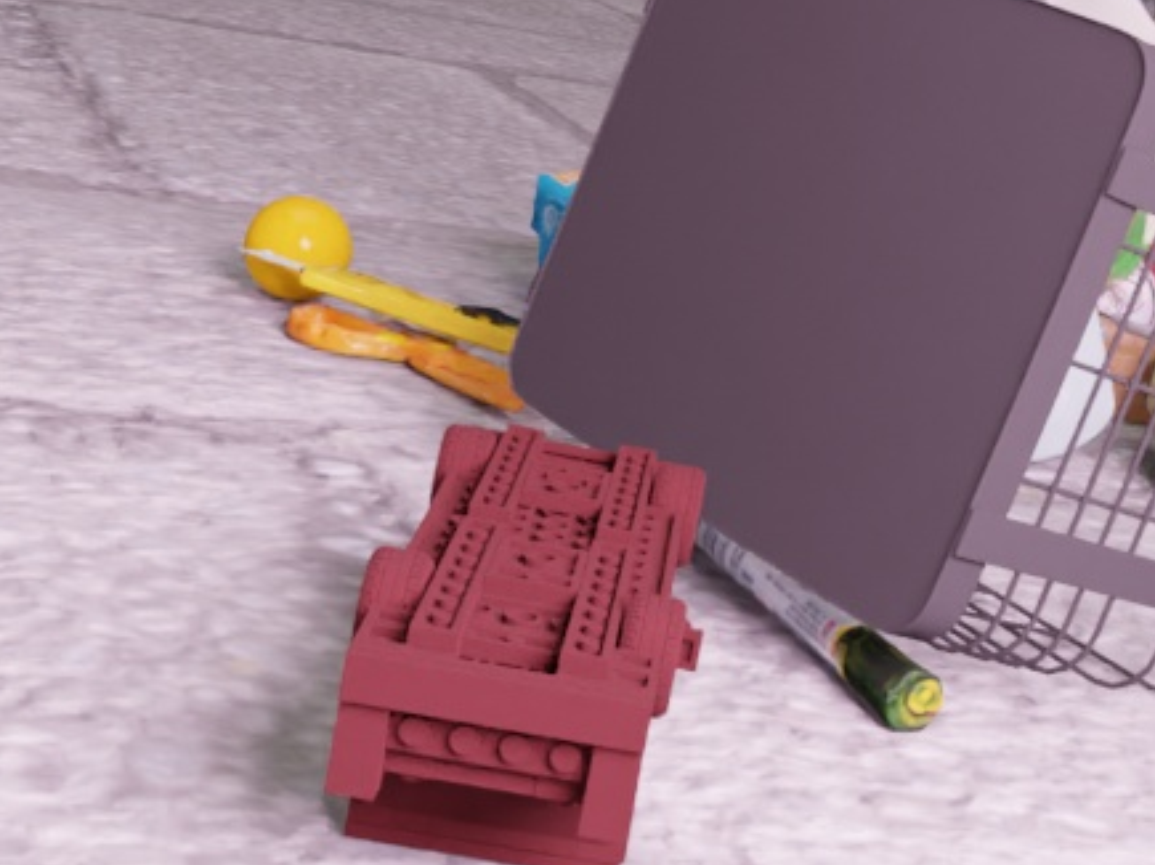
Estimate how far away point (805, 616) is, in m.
0.659
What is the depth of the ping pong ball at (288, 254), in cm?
92.6
